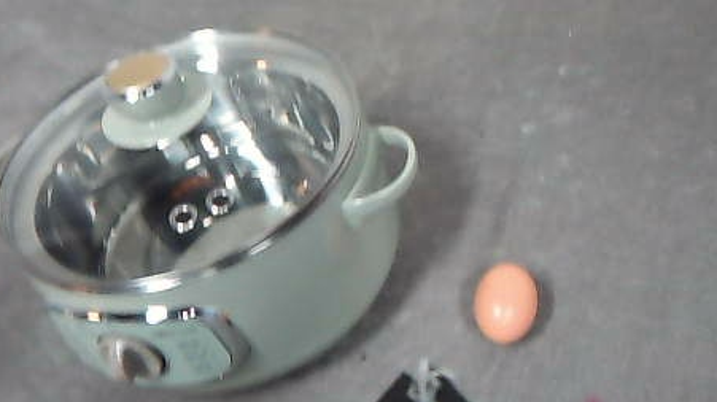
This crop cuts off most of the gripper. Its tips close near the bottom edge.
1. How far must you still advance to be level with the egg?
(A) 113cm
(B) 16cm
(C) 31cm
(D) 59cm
C
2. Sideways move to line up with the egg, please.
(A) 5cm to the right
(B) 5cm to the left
A
